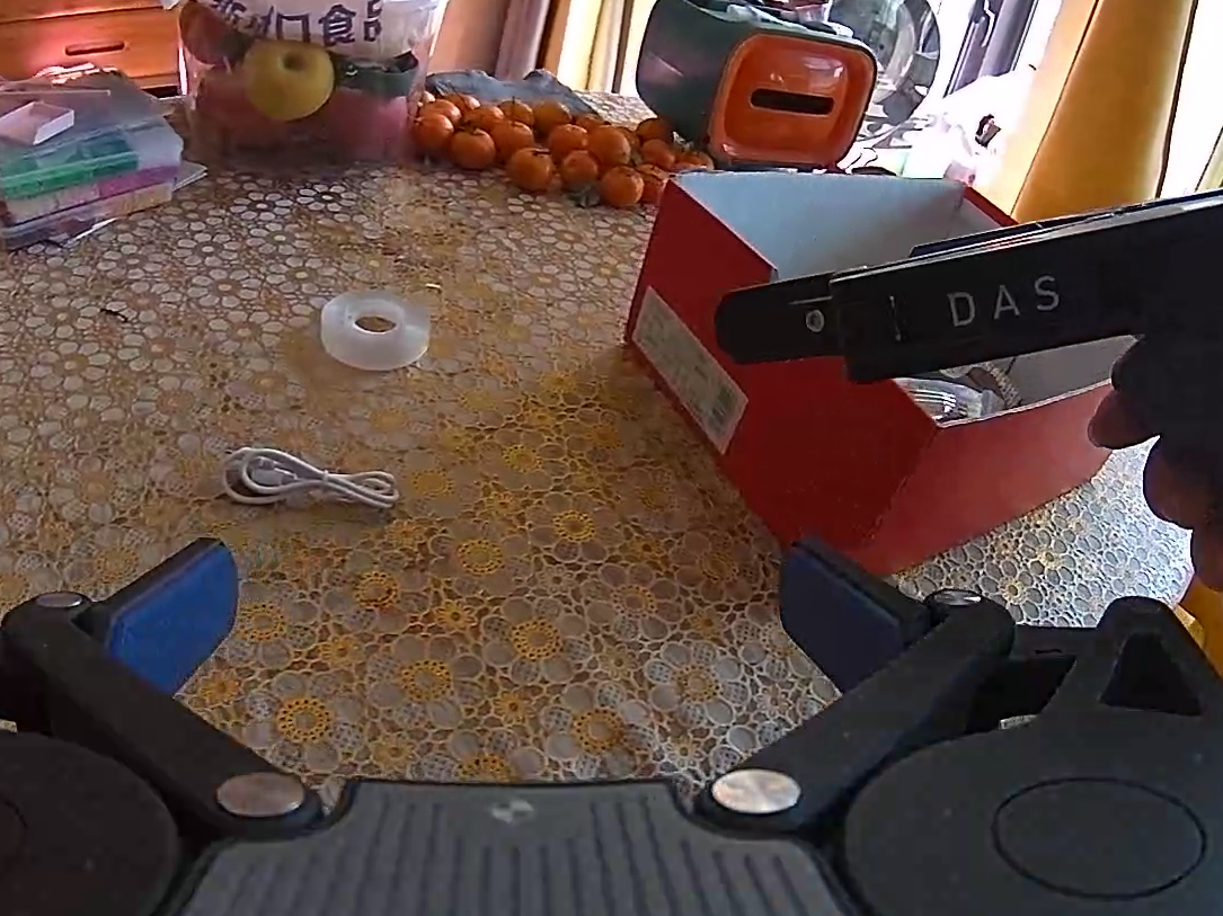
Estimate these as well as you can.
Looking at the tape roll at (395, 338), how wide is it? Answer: 0.059 meters
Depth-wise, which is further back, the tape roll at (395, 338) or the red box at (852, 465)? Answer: the tape roll
